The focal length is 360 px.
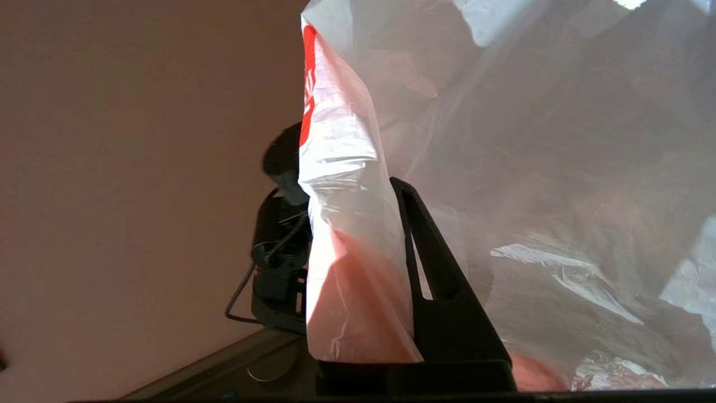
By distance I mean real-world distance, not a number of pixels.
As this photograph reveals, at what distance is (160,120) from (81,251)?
0.219 metres

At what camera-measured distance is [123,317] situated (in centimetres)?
53.5

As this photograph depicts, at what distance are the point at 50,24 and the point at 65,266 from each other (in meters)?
0.332

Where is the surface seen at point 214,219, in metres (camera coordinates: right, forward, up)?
(-0.236, 0.591, -0.025)

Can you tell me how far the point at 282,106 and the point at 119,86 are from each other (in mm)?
237

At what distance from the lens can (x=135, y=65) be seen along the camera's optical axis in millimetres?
529

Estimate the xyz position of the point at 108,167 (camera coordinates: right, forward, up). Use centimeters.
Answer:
(-36.9, 53.1, 5.4)

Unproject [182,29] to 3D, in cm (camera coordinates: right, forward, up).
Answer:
(-26.8, 54.4, 26.3)

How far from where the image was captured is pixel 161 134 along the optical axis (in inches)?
21.73

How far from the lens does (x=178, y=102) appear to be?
21.86 inches

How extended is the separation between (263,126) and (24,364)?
1.540 ft

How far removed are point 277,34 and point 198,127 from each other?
0.655 feet

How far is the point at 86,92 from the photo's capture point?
511mm

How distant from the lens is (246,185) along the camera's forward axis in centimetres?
60.5

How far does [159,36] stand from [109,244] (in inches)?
12.48

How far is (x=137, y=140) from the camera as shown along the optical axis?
541 mm

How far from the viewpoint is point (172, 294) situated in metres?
0.564

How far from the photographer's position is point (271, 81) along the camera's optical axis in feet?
1.978
